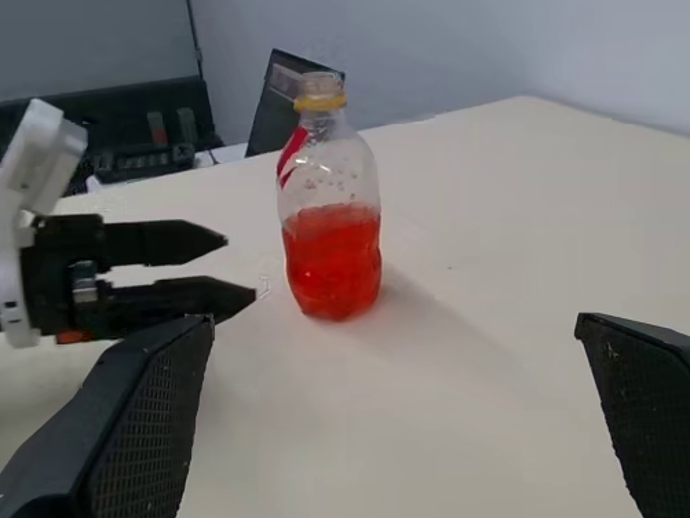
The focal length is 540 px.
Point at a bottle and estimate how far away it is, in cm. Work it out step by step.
Pixel: (329, 208)
Edge pixels: (315, 72), (341, 320)
Size in the image = sqrt((341 - 315)^2 + (320 - 72)^2) = 249 px
True size ≈ 16.7 cm
Depth = focal length * true size / size in the image = 540 * 16.7 / 249 = 36.2 cm
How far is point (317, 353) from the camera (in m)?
0.36
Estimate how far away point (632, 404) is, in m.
0.09
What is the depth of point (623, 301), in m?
0.38
